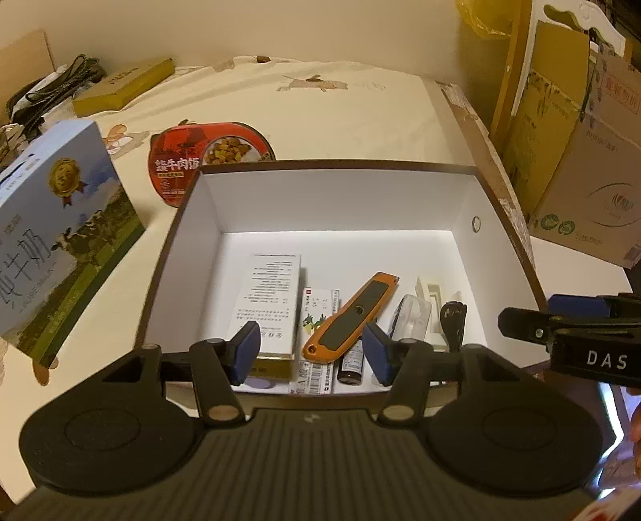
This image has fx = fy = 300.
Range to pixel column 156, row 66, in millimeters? approx. 862 mm
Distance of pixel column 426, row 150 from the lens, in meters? approx. 0.544 m
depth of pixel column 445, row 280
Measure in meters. approx. 0.357 m
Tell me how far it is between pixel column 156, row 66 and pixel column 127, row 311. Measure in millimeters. approx. 1018 mm
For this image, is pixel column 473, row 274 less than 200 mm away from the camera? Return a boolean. false
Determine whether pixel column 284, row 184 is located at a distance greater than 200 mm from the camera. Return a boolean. true
